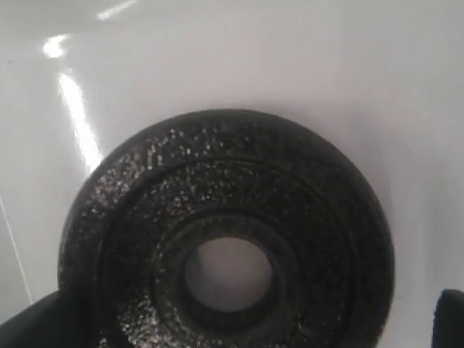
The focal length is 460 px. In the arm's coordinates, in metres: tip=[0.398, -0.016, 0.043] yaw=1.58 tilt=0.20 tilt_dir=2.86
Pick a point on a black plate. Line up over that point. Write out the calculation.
Black plate: pixel (226, 272)
Spot straight below the gripper: (251, 283)
Gap right in the image ≈ -0.008 m
Gap up in the image ≈ 0.003 m
Image right, in the arm's axes = (cos(yaw), sin(yaw)) = (cos(1.58), sin(1.58)) = (-0.009, 1.000)
Image up, in the arm's axes = (-sin(yaw), cos(yaw)) = (-1.000, -0.009)
Move = gap right · image right + gap up · image up = -0.008 · (-0.009, 1.000) + 0.003 · (-1.000, -0.009) = (-0.003, -0.008) m
New position = tip + move = (0.398, -0.016) + (-0.003, -0.008) = (0.395, -0.024) m
Distance to move = √((-0.003)² + (-0.008)²) = 0.009 m
Lined up before moving (within 0.02 m)? 0.009 < 0.02, so yes
